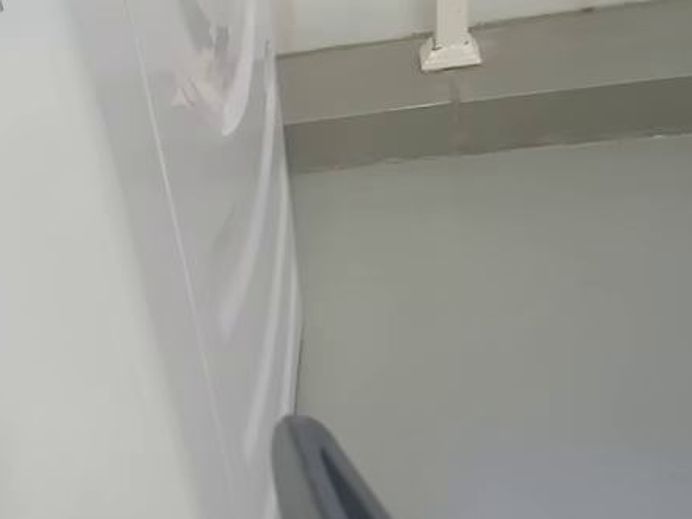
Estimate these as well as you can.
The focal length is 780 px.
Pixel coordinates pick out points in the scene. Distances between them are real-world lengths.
| measured distance the spot at pixel 184,238 to the spot at pixel 326,310 | 52.6 cm |
| depth to the spot at pixel 397,88 | 104.8 cm |
| the spot at pixel 533,436 depth estimate | 65.2 cm |
| Euclidean distance the spot at pixel 533,436 to the spot at pixel 206,313 | 41.0 cm |
| depth of the spot at pixel 206,313 | 30.6 cm |
